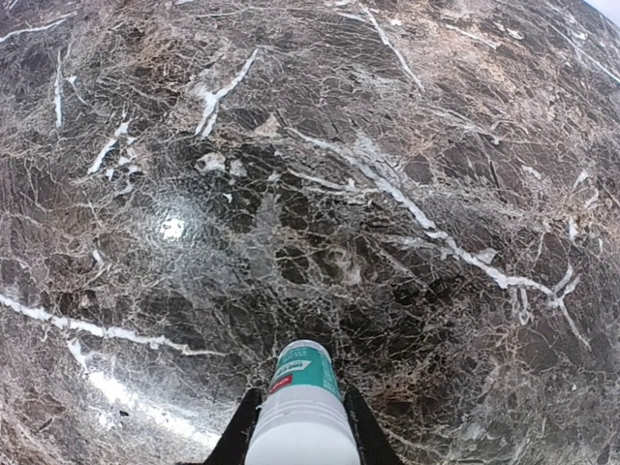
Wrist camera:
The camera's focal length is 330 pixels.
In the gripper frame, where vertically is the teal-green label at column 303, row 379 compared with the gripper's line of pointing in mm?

Around 11 mm up, I think.

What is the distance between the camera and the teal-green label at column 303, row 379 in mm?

89 mm or so.

